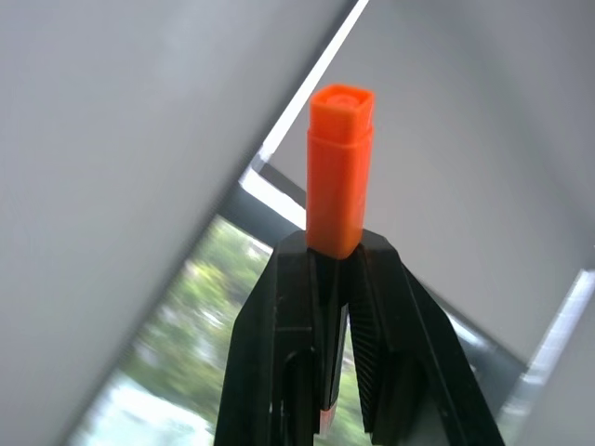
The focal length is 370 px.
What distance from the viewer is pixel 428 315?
0.219ft

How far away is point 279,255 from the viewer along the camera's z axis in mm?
80

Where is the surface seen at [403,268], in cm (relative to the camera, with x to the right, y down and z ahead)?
(2.2, 0.9, 7.7)

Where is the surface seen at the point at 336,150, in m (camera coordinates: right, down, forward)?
(0.007, -0.014, 0.069)

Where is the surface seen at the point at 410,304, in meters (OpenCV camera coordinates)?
(0.021, 0.015, 0.068)

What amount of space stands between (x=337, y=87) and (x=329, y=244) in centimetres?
3.2

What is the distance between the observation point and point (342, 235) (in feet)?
0.256

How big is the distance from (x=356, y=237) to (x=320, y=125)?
0.026 meters

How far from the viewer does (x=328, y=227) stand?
0.078m

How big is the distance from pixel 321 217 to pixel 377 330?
2.6 cm

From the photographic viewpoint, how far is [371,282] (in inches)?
2.88

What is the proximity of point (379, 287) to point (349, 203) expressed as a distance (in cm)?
1.8

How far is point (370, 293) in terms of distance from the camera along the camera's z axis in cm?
7.1

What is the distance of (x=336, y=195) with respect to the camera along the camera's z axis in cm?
7.3

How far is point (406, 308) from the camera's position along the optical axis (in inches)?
2.64

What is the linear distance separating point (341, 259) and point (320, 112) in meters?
0.032

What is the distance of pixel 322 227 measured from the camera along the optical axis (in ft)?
0.258
